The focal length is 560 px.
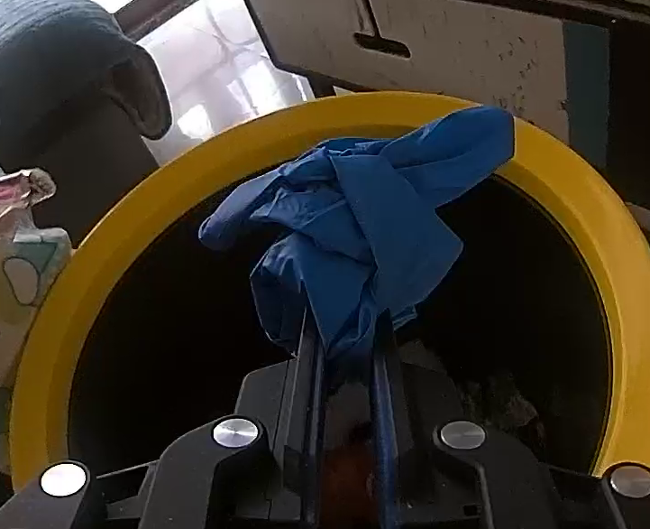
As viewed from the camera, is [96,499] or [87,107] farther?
[87,107]

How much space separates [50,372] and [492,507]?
0.226m

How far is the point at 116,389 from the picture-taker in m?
0.268

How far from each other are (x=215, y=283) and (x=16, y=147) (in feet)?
2.213

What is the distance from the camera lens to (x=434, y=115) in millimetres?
248

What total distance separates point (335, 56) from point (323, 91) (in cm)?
16.8

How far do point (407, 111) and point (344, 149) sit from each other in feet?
0.449

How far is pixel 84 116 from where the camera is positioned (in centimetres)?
85.1

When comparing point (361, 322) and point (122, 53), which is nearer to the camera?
point (361, 322)

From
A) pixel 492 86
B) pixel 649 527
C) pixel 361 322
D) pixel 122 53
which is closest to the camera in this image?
pixel 649 527

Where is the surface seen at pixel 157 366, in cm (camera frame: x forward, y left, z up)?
(29.6, 9.3, -5.8)

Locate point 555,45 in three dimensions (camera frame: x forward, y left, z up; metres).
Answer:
(0.514, -0.244, 0.225)

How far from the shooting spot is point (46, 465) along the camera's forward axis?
0.669 feet

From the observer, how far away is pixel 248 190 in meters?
0.133

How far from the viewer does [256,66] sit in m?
1.397

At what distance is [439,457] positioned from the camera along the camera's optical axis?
78 mm

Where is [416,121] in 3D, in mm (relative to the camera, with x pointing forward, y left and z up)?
(252, -43, 67)

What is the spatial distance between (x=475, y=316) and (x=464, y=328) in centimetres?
2.4

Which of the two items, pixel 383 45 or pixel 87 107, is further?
pixel 87 107

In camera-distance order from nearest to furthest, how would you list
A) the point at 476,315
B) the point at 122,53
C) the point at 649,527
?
1. the point at 649,527
2. the point at 476,315
3. the point at 122,53

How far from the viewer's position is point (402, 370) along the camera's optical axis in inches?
3.96

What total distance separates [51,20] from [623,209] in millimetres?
897

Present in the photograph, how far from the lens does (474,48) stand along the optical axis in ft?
1.993
